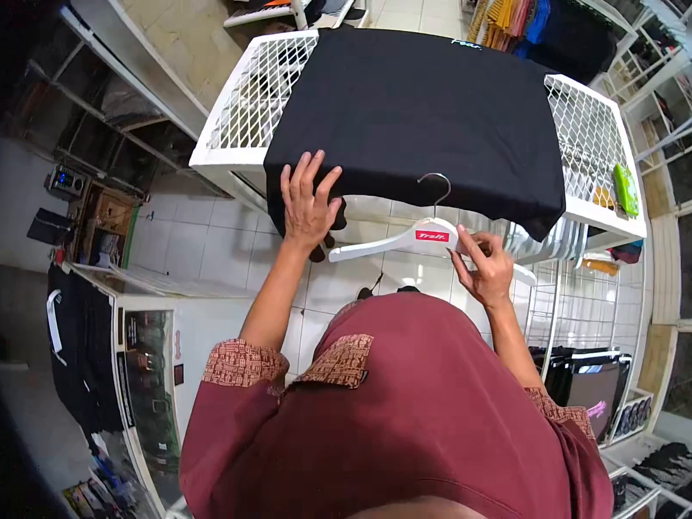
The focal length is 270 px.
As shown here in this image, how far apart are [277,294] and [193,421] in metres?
0.25

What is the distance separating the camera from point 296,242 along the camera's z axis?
45.3 centimetres

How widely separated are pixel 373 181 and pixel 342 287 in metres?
1.16

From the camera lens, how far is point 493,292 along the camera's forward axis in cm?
37.8

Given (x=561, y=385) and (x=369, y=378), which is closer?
(x=369, y=378)

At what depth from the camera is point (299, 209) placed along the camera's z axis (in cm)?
42.2

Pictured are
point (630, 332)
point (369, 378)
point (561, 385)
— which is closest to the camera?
point (369, 378)

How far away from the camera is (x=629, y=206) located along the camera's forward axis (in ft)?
0.89

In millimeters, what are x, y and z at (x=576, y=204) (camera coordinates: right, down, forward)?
(402, -99, 332)

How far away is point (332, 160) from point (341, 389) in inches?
12.83

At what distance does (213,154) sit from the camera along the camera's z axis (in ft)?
1.47

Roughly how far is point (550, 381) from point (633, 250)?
27.91 inches

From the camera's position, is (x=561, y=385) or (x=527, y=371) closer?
(x=527, y=371)

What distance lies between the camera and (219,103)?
46.0 cm

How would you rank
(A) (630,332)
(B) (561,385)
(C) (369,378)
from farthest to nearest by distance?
(A) (630,332), (B) (561,385), (C) (369,378)

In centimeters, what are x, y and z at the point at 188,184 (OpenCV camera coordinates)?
(-118.6, -53.8, 165.9)

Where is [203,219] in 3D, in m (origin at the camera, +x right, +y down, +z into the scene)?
(-0.992, -0.268, 1.631)

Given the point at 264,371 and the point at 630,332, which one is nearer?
the point at 264,371

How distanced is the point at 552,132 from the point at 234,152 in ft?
1.94

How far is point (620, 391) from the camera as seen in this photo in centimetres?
55.8

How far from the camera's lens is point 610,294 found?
1.67 meters

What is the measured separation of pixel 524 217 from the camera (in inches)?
14.43

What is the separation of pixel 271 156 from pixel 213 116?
0.692 feet
